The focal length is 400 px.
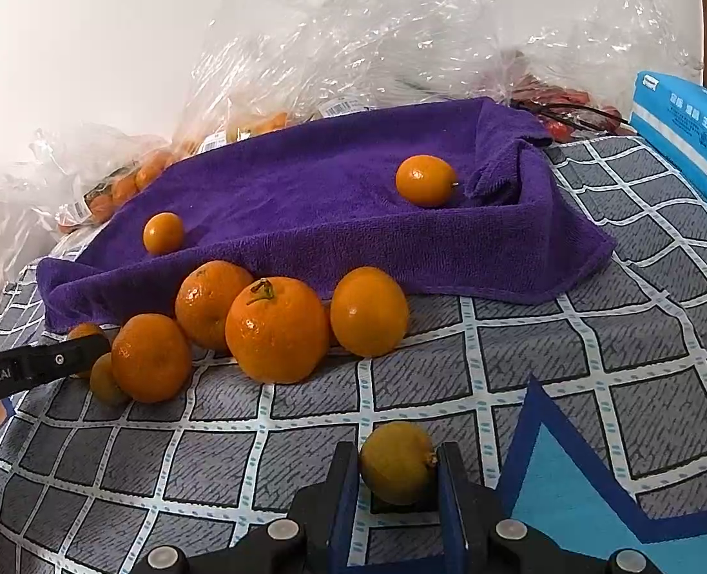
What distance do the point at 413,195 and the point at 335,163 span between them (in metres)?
0.123

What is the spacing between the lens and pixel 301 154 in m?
0.354

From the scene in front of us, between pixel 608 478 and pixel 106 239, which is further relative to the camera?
pixel 106 239

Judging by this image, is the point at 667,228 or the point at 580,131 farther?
the point at 580,131

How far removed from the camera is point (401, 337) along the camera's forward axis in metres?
0.151

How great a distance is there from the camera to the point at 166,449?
0.148 meters

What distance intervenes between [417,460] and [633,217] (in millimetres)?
194

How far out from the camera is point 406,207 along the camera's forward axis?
23.5 cm

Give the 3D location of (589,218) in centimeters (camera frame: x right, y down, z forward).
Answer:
(13.4, -4.5, 20.0)

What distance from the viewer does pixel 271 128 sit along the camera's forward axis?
16.07 inches

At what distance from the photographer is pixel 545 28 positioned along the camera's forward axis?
34.6cm

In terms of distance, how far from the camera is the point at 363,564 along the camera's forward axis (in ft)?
0.311

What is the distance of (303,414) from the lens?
147mm

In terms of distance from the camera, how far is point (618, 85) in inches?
12.34

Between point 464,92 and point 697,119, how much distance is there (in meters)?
0.205

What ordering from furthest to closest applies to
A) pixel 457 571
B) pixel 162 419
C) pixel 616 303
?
pixel 162 419, pixel 616 303, pixel 457 571

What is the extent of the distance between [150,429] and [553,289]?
0.193 meters

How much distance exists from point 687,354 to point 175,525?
20.1 centimetres

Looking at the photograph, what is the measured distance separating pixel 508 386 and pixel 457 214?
0.074m

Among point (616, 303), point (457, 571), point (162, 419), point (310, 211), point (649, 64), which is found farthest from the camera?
point (649, 64)

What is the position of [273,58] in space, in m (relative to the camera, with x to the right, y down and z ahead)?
(-0.096, -0.263, 0.395)

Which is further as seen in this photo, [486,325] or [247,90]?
[247,90]

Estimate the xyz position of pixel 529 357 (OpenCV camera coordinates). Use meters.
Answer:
(0.063, 0.024, 0.132)
